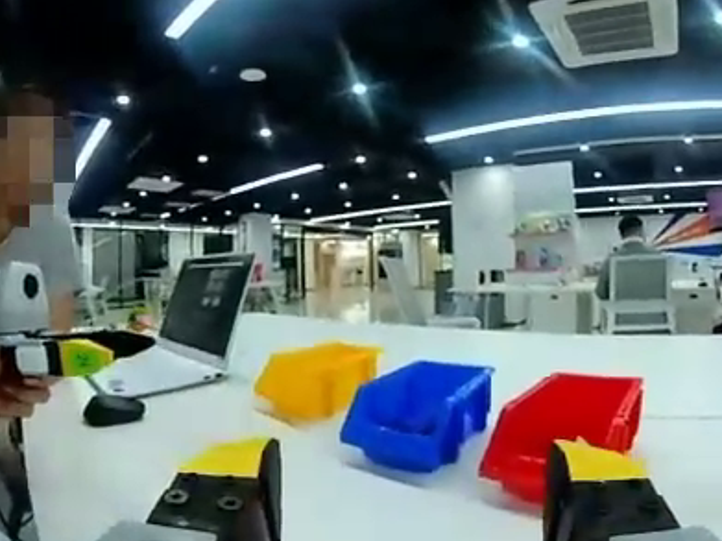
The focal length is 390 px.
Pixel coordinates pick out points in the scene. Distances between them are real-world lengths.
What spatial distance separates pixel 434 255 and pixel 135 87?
3.944m

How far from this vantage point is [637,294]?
2120 mm

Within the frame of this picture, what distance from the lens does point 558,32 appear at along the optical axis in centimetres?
193.0

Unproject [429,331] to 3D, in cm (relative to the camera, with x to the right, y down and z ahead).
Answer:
(21.5, 19.5, 121.2)

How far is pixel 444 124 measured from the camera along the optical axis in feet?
13.170

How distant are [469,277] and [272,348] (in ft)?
13.320

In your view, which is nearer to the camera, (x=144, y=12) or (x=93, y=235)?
(x=144, y=12)

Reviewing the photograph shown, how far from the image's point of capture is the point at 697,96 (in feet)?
8.185

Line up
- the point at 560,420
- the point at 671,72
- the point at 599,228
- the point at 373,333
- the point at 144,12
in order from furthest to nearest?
1. the point at 599,228
2. the point at 671,72
3. the point at 144,12
4. the point at 373,333
5. the point at 560,420

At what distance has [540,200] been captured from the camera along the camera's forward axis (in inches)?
154.98

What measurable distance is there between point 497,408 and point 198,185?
565.5cm

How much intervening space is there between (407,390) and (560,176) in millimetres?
4151

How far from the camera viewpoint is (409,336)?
3.770 ft

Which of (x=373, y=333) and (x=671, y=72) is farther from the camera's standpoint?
(x=671, y=72)

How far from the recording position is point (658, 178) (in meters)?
4.403

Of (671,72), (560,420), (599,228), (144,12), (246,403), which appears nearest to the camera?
(560,420)

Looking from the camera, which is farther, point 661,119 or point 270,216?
point 270,216

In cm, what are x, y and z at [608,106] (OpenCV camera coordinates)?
(247.0, -169.3, 311.0)

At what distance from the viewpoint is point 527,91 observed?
3.157 metres

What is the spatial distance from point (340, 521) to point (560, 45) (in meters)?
2.852

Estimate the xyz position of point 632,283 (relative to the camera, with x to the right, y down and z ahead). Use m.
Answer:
(1.797, 0.097, 2.136)

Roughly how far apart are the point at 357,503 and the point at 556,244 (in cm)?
403.1

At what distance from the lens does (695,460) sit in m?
0.248
